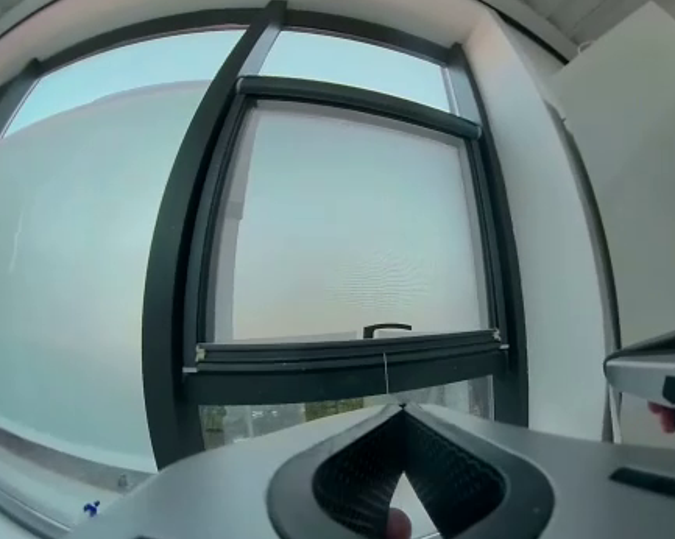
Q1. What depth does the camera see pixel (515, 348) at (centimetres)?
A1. 53.2 centimetres.

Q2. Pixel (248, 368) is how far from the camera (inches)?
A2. 19.2 inches.

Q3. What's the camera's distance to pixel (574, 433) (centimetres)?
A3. 29.9 centimetres.

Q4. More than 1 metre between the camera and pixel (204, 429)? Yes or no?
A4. No.

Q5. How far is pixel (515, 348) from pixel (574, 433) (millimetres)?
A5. 293 millimetres.

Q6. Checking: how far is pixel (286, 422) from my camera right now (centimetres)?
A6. 54.4 centimetres.

